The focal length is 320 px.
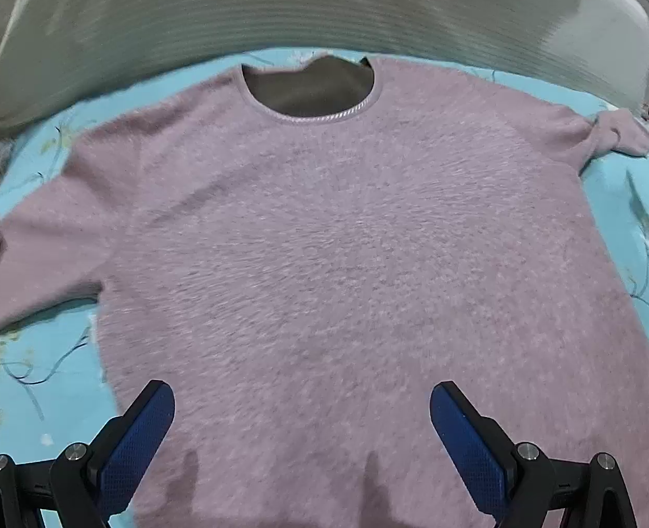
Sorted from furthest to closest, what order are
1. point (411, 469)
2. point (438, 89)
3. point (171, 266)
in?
point (438, 89) > point (171, 266) > point (411, 469)

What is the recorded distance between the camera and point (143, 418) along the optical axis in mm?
81

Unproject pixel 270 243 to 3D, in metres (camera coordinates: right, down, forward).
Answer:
(-0.035, -0.014, 0.213)

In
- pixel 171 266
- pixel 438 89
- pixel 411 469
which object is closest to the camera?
pixel 411 469

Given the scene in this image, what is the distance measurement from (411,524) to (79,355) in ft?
0.93

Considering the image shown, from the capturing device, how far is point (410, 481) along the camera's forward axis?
0.487ft

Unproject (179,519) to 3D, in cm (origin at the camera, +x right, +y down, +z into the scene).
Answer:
(-8.8, 15.7, 13.7)

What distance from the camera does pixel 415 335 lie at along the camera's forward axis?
0.626ft

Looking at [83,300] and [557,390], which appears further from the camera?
[83,300]

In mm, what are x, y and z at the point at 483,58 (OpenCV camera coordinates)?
(270, -350, 411)

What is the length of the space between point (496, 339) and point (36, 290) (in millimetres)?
393

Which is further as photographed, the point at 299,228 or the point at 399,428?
the point at 299,228

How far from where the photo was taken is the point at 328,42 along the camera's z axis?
377 mm

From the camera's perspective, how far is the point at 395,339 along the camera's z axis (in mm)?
189

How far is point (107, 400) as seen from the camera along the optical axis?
0.642ft

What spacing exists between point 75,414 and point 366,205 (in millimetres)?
290

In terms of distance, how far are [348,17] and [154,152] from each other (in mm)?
314

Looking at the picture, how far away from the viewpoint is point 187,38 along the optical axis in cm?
32.1

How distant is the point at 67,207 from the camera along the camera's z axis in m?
0.25

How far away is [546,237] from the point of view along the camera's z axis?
235 mm

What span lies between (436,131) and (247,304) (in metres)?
0.24

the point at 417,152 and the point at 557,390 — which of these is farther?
the point at 417,152

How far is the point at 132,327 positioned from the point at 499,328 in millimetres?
257
